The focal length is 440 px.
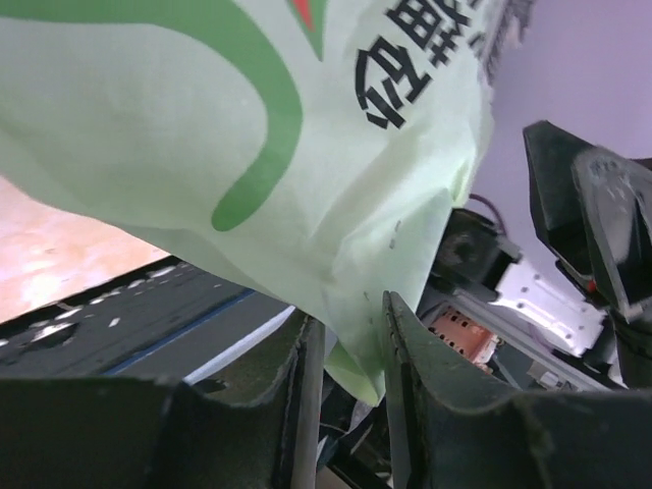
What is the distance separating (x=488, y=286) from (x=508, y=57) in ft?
1.342

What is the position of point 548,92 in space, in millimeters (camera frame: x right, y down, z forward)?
(333, -228, 634)

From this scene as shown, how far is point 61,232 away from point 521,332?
0.737m

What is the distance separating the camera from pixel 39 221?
0.201 metres

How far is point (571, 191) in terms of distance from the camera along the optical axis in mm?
241

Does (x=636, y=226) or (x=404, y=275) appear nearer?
(x=404, y=275)

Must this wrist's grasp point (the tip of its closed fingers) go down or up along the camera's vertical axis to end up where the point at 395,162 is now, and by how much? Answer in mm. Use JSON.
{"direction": "up", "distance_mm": 46}

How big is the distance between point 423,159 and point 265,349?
8.4 centimetres

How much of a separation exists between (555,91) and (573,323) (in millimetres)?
353

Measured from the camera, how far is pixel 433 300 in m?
0.729

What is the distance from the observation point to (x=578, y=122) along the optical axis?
0.622 meters

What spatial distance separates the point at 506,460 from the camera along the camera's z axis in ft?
0.147

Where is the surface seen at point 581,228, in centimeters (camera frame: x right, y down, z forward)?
(15.3, -0.9, 25.4)

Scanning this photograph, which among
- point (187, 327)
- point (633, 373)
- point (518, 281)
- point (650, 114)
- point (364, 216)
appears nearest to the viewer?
point (364, 216)

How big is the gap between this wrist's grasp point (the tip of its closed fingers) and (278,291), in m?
0.030

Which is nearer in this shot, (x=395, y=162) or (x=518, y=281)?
(x=395, y=162)

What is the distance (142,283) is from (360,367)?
0.594 feet

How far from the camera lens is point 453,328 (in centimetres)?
83.9

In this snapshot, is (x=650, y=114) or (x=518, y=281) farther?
(x=650, y=114)

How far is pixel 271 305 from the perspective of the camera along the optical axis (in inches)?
16.06

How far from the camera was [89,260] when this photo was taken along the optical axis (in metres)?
0.232

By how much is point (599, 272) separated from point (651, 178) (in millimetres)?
48

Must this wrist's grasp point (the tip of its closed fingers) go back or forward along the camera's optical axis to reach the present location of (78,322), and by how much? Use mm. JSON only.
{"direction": "forward", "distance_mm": 96}

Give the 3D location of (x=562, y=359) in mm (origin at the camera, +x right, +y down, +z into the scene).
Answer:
(300, 145, 537)

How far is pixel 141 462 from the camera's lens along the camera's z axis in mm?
35

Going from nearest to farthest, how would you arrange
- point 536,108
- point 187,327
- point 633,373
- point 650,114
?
1. point 633,373
2. point 187,327
3. point 650,114
4. point 536,108

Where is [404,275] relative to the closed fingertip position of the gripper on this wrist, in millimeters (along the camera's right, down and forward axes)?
(18, -9, 1)
